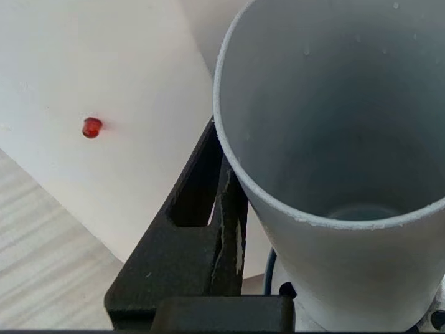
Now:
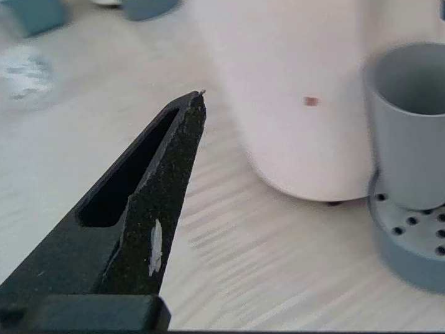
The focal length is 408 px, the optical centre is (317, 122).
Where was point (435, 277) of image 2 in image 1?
out of view
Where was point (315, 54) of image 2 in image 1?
[62, 14]
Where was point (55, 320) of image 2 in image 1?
on the gripper
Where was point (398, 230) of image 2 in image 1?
out of view
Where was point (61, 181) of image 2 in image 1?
out of view
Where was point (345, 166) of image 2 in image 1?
hidden
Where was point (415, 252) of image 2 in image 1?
out of view
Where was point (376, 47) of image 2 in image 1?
out of view
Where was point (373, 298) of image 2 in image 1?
out of view
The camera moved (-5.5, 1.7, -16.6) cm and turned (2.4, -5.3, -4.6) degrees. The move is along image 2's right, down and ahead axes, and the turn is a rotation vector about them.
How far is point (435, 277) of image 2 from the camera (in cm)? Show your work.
Match in image 1: out of view, so can't triangulate
Estimated depth ≈ 31.1 cm
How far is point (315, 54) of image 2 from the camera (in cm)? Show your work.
Match in image 1: (62, 14)
Lens distortion: small
Corrected for the turn = (62, 14) rotated by (-2.4, 5.3, 4.6) degrees = (122, 20)
Parallax in x = 122 - 315 = -193 px
Pixels from centre = 122 - 317 = -195 px
Depth = (focal length * move right - pixels from centre * move ahead) / parallax = (408 * (-5.5) - (-195) * (-16.6)) / (-193) = (-2244 - 3237) / (-193) = -5481 / (-193) = 28.4 cm
